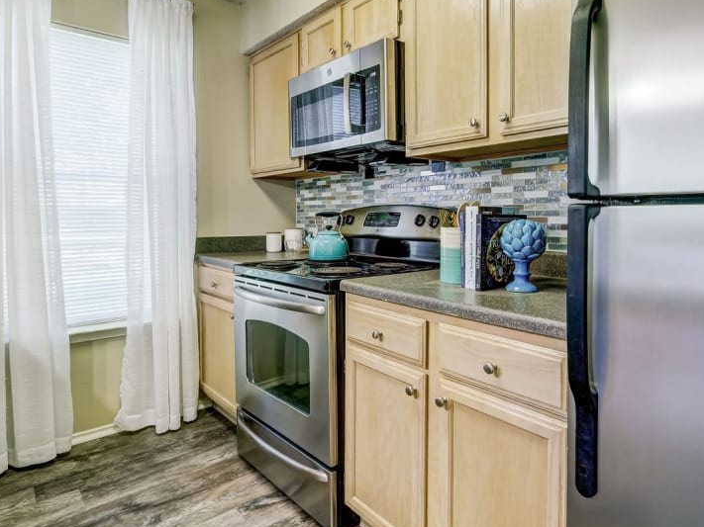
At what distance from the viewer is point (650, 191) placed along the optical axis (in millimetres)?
759

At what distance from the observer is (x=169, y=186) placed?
265 centimetres

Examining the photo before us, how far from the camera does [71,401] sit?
2.53 metres

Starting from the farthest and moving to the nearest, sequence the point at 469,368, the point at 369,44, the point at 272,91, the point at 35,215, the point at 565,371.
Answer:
the point at 272,91 → the point at 35,215 → the point at 369,44 → the point at 469,368 → the point at 565,371

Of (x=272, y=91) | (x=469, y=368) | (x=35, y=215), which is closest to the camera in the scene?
(x=469, y=368)

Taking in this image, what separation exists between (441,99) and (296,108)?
3.25 ft

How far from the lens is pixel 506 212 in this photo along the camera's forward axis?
1.88 metres

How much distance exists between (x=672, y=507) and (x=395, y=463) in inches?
34.2

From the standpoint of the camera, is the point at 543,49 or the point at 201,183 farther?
the point at 201,183

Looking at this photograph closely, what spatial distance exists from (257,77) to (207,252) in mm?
1098

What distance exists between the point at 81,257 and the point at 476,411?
2.20 metres

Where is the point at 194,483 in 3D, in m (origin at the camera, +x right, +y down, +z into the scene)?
(-0.67, 0.95, 2.16)

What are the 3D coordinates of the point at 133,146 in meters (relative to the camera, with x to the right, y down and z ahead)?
(-1.10, -0.60, 2.57)

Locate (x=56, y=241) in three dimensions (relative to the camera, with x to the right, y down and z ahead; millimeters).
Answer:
(-1373, -104, 2415)

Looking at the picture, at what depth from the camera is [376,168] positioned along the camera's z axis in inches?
101

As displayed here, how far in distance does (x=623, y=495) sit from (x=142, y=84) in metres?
2.70

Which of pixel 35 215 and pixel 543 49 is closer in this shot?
pixel 543 49

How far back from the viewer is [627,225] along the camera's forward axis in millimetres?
789

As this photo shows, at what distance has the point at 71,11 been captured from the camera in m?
2.50

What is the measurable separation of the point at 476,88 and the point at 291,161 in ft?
4.32

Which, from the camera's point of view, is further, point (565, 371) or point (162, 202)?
point (162, 202)

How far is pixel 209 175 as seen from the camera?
117 inches

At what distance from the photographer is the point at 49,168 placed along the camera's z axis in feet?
7.75
